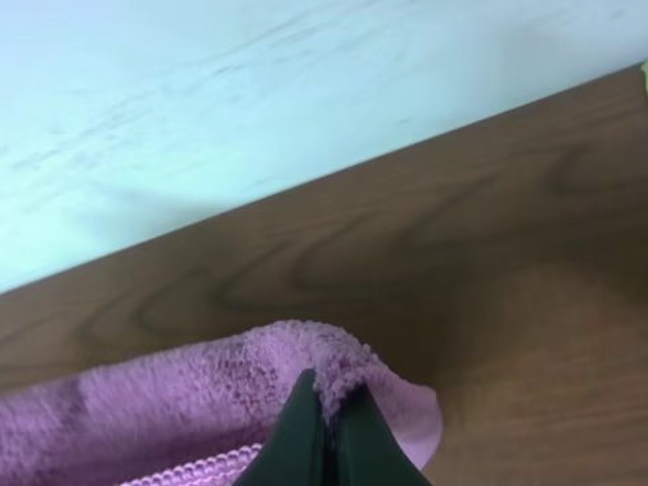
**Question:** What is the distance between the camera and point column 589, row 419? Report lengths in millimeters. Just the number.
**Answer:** 279

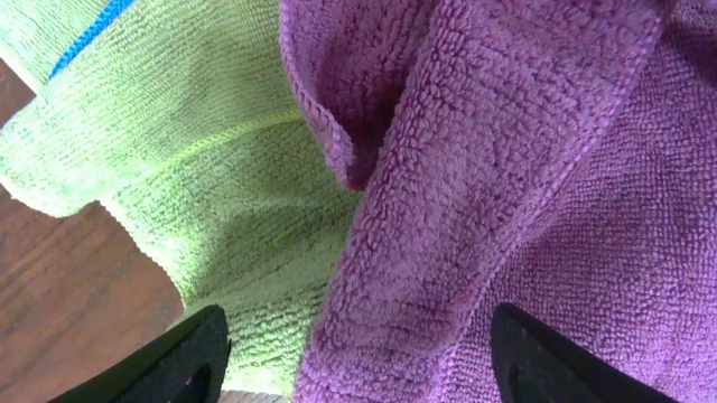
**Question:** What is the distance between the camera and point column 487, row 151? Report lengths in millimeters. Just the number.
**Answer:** 90

